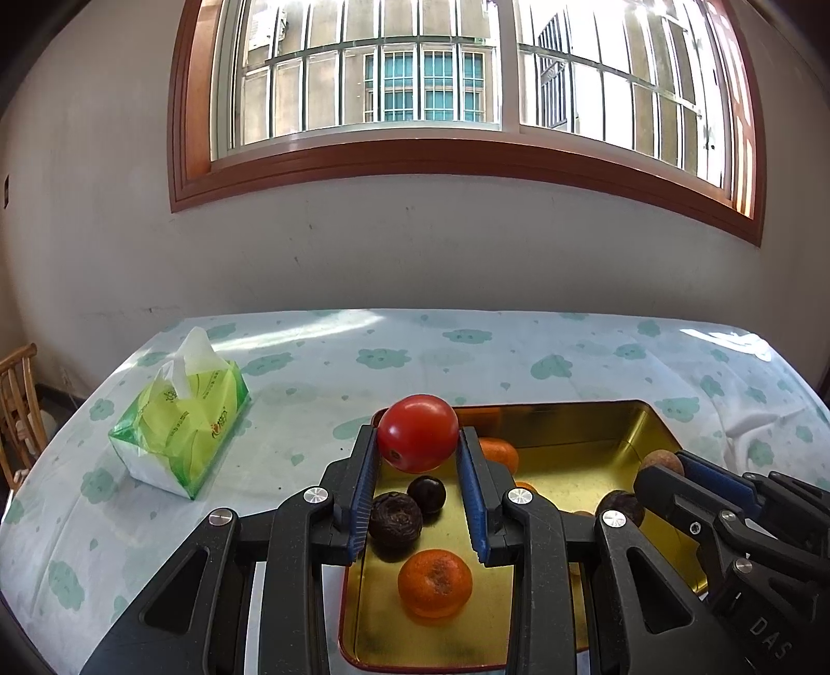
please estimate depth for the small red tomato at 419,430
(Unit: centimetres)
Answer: 10.6 centimetres
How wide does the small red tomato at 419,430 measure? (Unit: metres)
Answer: 0.030 metres
